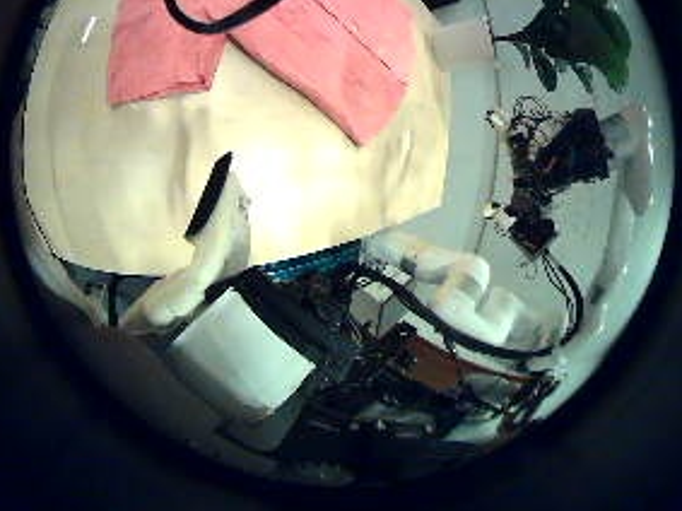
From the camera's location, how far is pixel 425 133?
0.43 metres

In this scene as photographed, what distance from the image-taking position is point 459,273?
14.36 inches

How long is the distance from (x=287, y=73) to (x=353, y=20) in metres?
0.20

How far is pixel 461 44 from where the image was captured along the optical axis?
212mm

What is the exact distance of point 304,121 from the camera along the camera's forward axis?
226 mm

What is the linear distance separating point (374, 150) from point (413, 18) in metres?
0.46

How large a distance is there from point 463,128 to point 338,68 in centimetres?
101.7

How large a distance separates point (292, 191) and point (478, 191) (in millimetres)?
1106

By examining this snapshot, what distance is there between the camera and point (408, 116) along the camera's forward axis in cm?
35.7

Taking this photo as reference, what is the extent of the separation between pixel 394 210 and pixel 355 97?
1.044 ft

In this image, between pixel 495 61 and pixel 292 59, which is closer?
pixel 292 59

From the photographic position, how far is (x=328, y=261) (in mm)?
491

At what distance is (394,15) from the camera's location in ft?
0.50

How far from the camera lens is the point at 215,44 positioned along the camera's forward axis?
84 millimetres

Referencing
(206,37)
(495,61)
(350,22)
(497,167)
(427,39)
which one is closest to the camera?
(206,37)

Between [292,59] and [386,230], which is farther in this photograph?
[386,230]

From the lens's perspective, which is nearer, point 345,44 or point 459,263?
point 345,44

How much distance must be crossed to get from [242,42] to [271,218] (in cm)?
26.4

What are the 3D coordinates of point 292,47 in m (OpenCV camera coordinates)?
(-0.075, -0.270, 0.129)

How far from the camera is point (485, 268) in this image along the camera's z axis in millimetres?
351

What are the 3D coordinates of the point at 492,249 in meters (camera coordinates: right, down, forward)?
(0.906, 0.078, 0.979)

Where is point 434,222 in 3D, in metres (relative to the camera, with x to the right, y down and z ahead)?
(0.645, -0.174, 1.206)

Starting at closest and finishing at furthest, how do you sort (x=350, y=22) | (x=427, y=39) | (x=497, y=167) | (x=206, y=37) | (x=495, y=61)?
(x=206, y=37)
(x=350, y=22)
(x=495, y=61)
(x=427, y=39)
(x=497, y=167)
